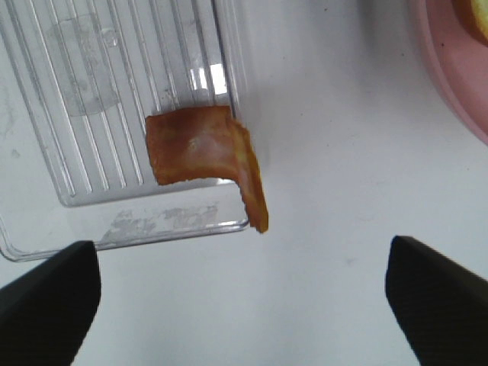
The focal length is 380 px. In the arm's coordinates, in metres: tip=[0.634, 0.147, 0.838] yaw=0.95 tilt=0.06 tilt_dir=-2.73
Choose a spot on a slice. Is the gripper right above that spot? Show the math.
Slice: at (195, 142)
Where the gripper would land: (245, 219)
Offset right in the picture: about -0.031 m
Offset up in the picture: about 0.010 m
Picture right, in the arm's axes = (cos(yaw), sin(yaw)) = (cos(0.95), sin(0.95)) = (0.582, 0.813)
Picture up, in the arm's axes = (-sin(yaw), cos(yaw)) = (-0.813, 0.582)
Move = offset right * picture right + offset up * picture up = -0.031 * (0.582, 0.813) + 0.010 * (-0.813, 0.582) = (-0.026, -0.019) m
Target = tip + move = (0.634, 0.147) + (-0.026, -0.019) = (0.608, 0.128) m
Distance to move = sqrt((-0.026)^2 + (-0.019)^2) = 0.032 m
Lined up (within 0.02 m)? 0.032 >= 0.02, so no
